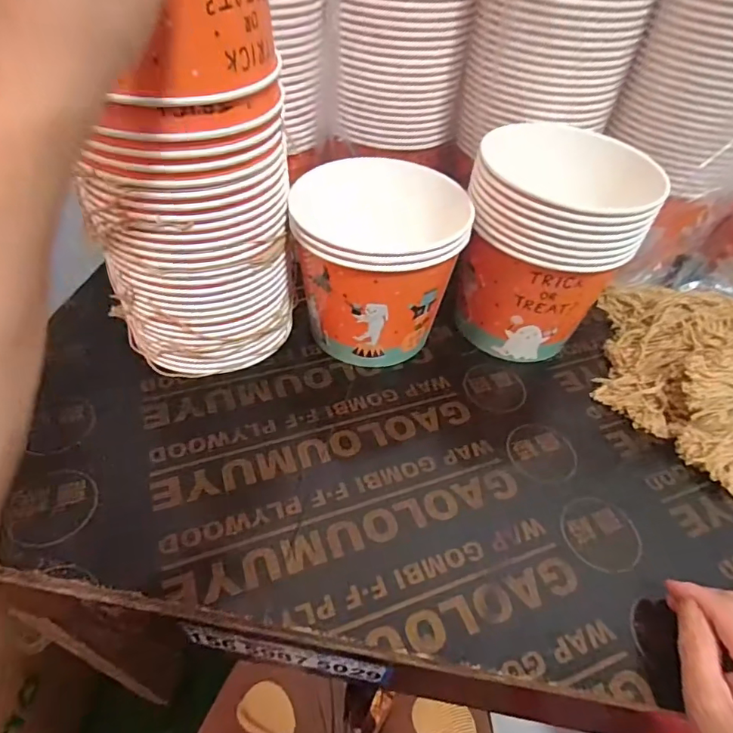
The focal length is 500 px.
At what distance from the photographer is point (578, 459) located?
457 mm

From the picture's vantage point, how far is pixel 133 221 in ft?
1.215

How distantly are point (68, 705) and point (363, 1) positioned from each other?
42.14 inches

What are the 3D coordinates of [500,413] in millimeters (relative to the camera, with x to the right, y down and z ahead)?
(130, 46, 484)

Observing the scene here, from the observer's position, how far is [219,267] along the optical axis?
1.377ft

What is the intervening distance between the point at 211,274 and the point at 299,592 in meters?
0.262

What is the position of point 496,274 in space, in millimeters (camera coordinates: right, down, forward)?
(123, -87, 471)

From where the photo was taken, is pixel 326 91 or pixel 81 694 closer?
pixel 326 91

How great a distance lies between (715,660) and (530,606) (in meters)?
0.111

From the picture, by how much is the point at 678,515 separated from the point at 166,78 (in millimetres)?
510

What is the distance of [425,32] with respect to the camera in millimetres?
506

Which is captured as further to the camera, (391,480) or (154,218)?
(391,480)

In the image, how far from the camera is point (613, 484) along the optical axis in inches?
17.53

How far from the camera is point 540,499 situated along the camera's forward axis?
1.395 ft

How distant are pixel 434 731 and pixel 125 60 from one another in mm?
577

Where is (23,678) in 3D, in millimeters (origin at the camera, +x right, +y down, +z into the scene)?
(-511, 465, 743)

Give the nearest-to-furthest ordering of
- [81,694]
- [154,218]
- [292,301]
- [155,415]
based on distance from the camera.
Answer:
[154,218] → [155,415] → [292,301] → [81,694]

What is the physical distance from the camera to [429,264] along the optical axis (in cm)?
42.5

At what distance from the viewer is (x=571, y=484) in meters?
0.441

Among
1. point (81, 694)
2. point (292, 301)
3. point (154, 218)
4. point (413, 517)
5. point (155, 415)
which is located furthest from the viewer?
point (81, 694)

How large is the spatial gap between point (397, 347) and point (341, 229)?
0.421 feet

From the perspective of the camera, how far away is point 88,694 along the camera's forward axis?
0.833 meters
